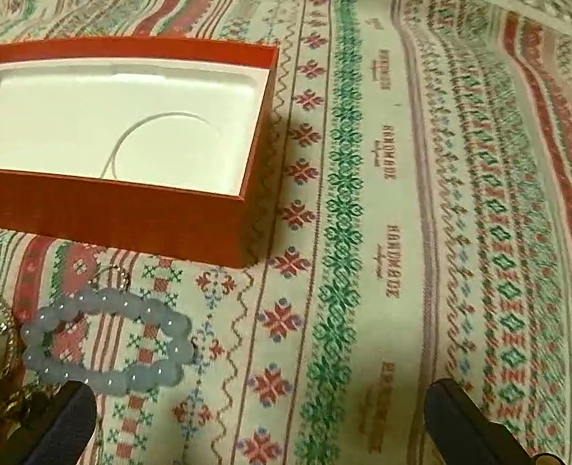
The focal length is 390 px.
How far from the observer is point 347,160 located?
0.713 ft

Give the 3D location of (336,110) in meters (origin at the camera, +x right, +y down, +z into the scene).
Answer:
(0.032, -0.076, 0.234)

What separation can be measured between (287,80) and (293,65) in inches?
0.58

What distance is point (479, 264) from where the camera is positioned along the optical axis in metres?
0.190

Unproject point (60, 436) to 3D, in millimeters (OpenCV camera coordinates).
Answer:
(-54, 48, 73)

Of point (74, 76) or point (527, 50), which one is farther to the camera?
point (527, 50)

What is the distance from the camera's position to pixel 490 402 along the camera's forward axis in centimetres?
15.6

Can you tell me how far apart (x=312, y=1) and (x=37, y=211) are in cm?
28.0

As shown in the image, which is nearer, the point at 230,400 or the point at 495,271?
the point at 230,400

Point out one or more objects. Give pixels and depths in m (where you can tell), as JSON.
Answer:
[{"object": "patterned cloth", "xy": [387, 218], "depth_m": 0.200}, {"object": "pale blue bead bracelet", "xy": [108, 347]}]

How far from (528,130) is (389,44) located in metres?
0.120

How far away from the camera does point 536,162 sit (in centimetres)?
23.0

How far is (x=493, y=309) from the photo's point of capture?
0.582ft

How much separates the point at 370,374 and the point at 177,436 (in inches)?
3.43

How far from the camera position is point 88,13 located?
10.67 inches

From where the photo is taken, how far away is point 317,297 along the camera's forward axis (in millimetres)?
174

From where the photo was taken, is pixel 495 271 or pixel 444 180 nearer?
pixel 495 271

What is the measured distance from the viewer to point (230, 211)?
138 millimetres
